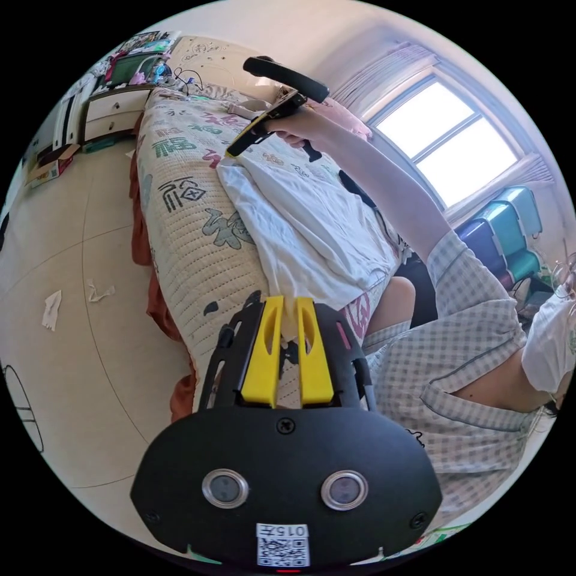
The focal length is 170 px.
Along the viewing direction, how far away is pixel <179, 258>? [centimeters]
It's roughly 18.2 cm from the lens.
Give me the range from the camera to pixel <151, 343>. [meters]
Somewhere near 0.459 m.
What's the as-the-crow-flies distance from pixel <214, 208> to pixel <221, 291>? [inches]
5.2 in
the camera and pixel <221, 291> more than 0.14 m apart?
Yes.
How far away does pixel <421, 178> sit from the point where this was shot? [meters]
Pixel <421, 178> sits about 1.244 m away.
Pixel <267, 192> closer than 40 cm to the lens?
Yes.
